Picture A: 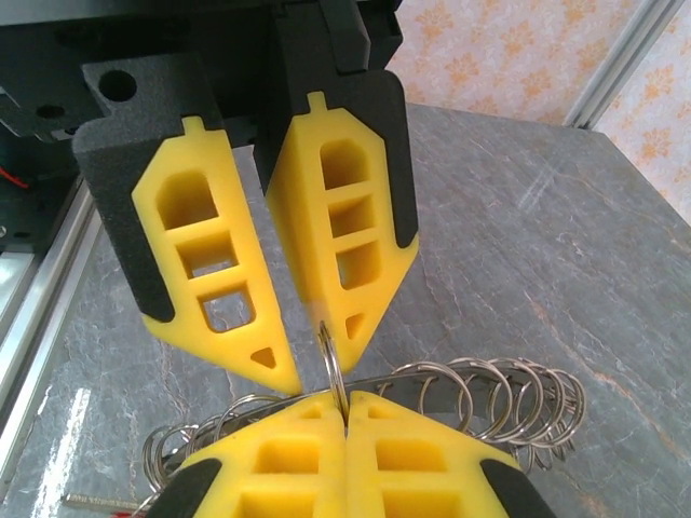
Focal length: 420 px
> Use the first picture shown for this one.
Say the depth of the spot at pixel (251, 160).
45.4 centimeters
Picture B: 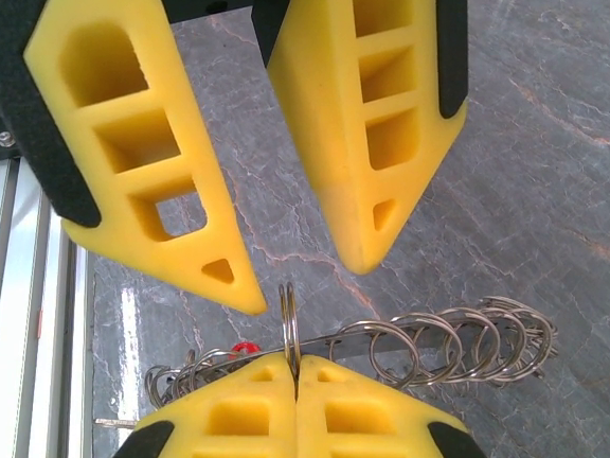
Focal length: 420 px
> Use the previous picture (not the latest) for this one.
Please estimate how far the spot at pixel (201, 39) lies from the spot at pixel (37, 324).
28.9 centimeters
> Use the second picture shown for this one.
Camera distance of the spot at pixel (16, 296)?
28.3 centimeters
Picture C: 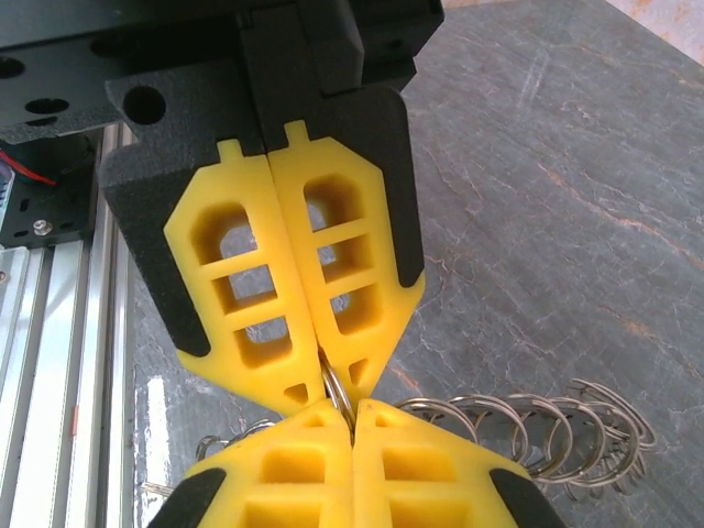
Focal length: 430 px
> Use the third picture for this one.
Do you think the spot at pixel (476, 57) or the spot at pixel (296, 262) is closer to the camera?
The spot at pixel (296, 262)
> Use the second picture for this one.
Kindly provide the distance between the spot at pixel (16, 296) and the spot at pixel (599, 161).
45.9 centimeters
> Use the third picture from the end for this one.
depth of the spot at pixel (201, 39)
8.6 centimeters
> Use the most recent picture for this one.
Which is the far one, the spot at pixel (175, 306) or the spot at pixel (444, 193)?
The spot at pixel (444, 193)
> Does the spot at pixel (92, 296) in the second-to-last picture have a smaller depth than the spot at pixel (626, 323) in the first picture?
Yep
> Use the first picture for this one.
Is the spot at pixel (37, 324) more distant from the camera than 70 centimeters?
Nope
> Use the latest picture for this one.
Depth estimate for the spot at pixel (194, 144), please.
6.9 centimeters
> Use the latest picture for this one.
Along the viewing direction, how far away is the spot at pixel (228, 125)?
7.0 centimeters
